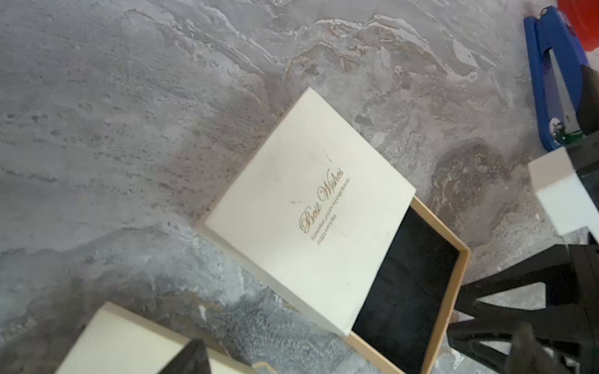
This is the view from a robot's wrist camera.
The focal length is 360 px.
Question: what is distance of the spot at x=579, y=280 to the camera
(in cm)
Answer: 18.3 cm

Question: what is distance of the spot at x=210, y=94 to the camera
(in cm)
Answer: 22.2 cm

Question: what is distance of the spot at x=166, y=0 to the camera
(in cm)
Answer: 22.1 cm

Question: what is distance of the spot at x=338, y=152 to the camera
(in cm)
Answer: 20.7 cm

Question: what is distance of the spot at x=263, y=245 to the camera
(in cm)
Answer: 18.3 cm

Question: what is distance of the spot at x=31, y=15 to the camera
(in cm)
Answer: 19.6 cm

